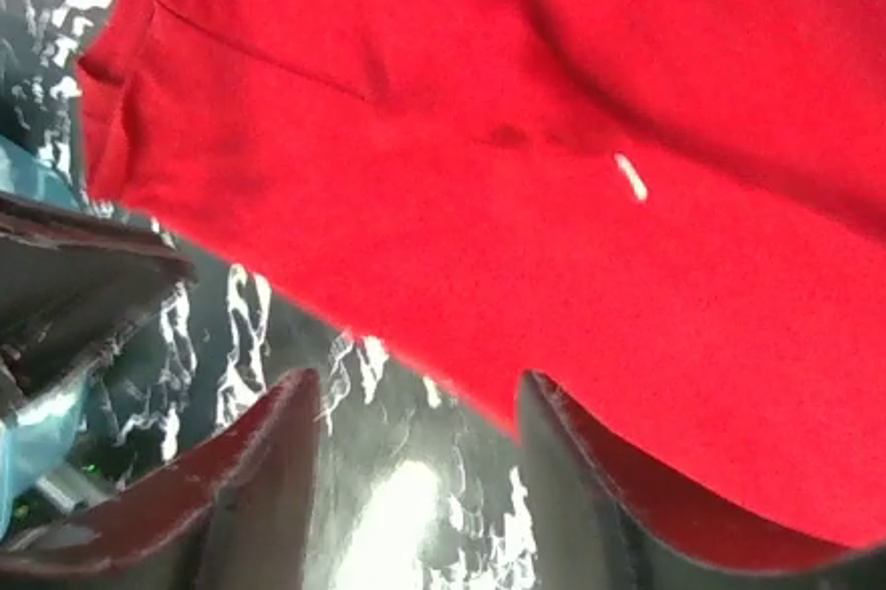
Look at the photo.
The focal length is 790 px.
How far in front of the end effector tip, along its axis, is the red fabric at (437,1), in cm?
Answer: The red fabric at (437,1): 17.8 cm.
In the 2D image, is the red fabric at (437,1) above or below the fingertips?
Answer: In the 2D image, the red fabric at (437,1) is above the fingertips.
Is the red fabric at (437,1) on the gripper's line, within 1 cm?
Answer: Nope
